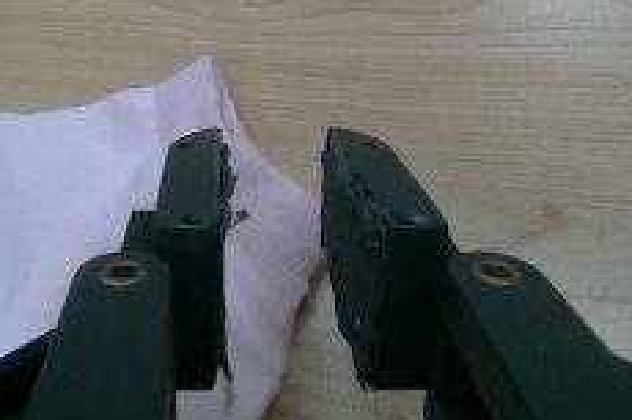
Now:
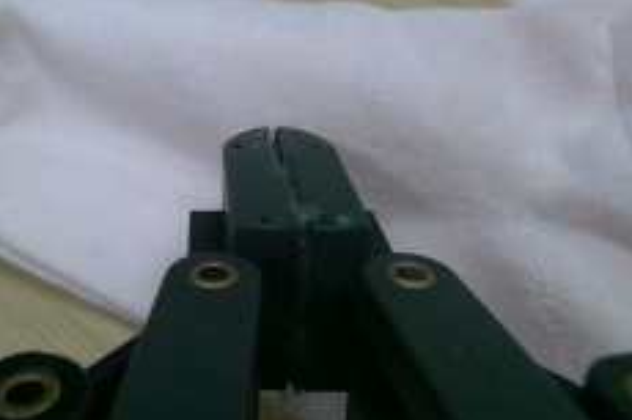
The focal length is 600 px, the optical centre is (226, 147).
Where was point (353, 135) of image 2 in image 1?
moved
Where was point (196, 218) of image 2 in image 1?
on the gripper
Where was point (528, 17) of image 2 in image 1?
moved
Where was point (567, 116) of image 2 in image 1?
moved
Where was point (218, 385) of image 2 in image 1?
on the gripper
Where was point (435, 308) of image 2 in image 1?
on the gripper
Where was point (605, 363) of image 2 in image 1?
on the gripper
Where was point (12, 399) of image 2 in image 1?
on the gripper
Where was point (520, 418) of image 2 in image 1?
on the gripper
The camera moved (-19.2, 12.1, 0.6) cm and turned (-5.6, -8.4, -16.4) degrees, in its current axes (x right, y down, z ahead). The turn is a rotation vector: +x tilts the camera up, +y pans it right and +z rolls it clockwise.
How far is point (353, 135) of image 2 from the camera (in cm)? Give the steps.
In image 1: it moved, so can't triangulate
Depth: about 9.4 cm
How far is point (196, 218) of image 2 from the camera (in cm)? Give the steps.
In image 1: it moves with the camera, so can't triangulate
Depth: about 8.6 cm
